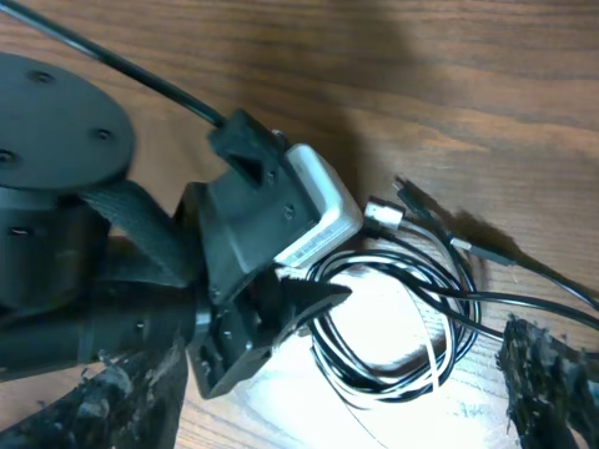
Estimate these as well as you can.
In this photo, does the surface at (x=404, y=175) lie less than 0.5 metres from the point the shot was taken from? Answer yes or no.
Yes
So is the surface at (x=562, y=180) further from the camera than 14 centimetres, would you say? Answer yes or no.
Yes
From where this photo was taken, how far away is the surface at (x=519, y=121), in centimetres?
23.9 centimetres
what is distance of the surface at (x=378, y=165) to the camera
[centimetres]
27.5 centimetres
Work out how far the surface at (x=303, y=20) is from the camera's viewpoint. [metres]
0.278 metres
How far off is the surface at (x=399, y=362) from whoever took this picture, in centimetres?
29.3 centimetres
